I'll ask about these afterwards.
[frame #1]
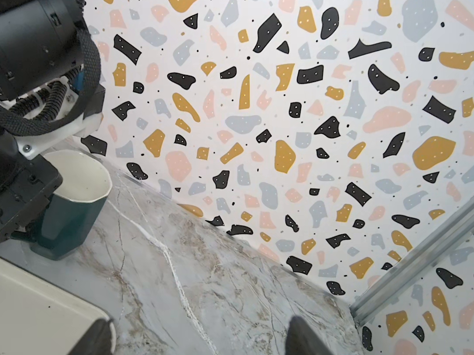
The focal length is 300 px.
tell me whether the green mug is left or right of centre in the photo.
left
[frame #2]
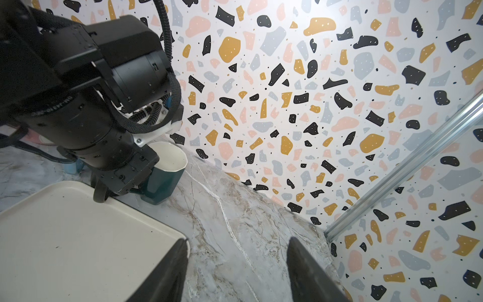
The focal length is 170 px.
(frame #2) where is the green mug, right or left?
left
